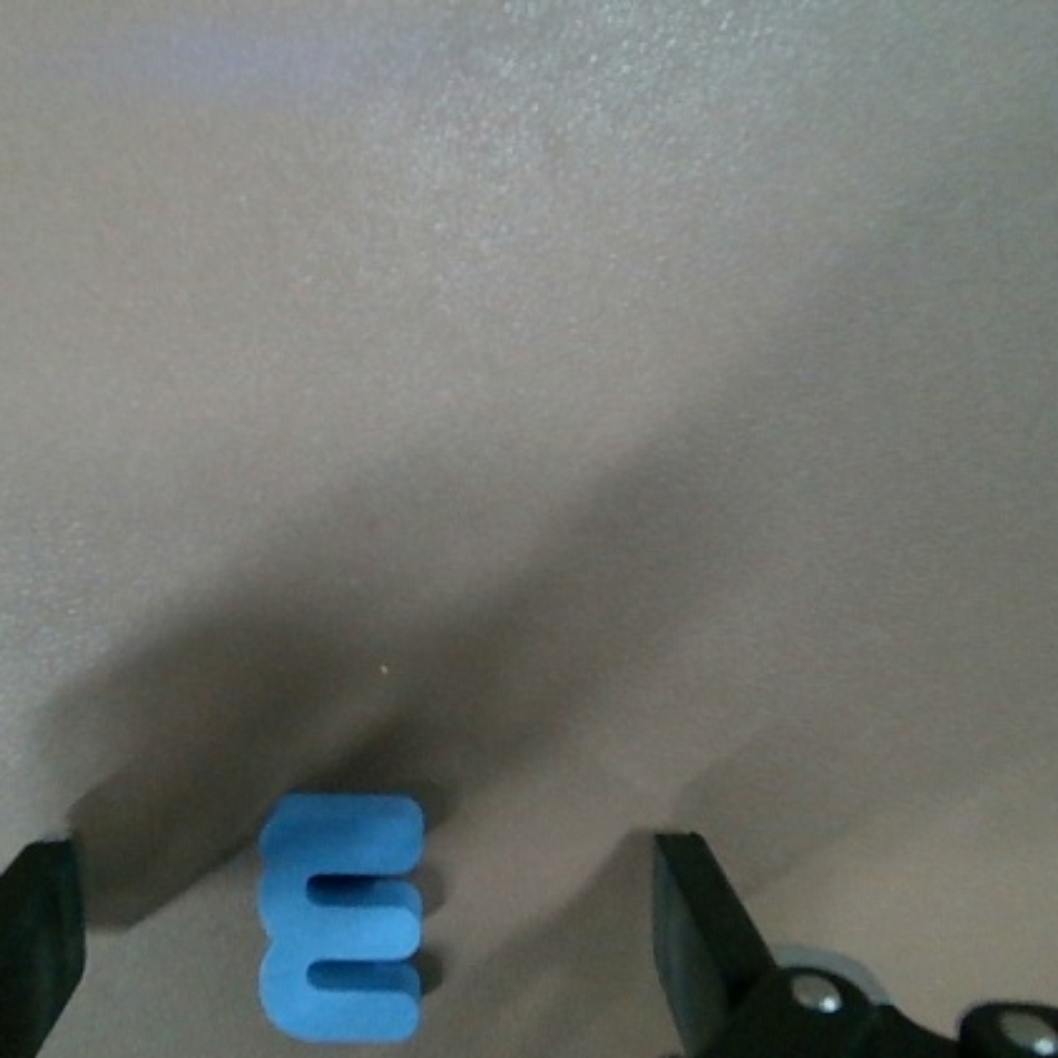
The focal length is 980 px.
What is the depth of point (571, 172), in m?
0.14
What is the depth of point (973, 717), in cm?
14.7
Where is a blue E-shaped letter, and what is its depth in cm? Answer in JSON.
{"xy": [345, 916], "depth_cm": 14.3}
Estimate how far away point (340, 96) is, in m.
0.14
